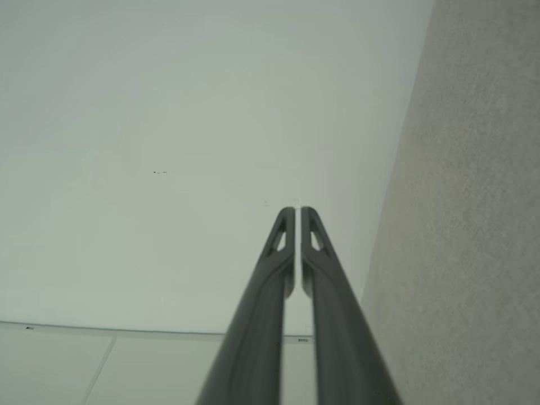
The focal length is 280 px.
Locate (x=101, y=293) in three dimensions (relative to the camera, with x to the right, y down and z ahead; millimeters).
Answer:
(-472, 256, 806)

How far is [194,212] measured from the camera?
25.75 inches

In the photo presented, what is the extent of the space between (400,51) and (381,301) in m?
0.428

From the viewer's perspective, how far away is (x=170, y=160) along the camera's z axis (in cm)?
59.2

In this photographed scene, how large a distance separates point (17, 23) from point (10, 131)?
210mm

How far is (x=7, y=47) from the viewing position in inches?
20.10

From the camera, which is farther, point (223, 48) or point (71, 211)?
point (71, 211)

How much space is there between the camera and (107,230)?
0.690 meters

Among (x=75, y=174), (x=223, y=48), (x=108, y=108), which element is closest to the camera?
(x=223, y=48)

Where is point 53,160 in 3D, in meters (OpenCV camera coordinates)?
(-0.458, -0.089, 0.609)

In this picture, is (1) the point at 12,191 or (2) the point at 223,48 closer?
(2) the point at 223,48

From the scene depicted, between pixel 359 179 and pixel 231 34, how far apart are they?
0.371 meters

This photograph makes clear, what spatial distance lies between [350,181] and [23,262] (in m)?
0.864

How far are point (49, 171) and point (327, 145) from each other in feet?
1.965

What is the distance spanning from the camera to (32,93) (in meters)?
0.549

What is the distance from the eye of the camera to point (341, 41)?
46.4cm

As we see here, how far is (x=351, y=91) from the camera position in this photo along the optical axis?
49.9cm

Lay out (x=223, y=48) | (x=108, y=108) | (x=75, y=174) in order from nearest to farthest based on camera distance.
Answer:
(x=223, y=48) < (x=108, y=108) < (x=75, y=174)

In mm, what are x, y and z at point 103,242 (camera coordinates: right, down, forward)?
(-408, 99, 708)

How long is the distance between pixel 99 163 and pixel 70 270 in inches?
13.90

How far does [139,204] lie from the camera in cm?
64.8

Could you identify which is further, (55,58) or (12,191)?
(12,191)

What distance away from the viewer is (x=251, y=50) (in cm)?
49.1
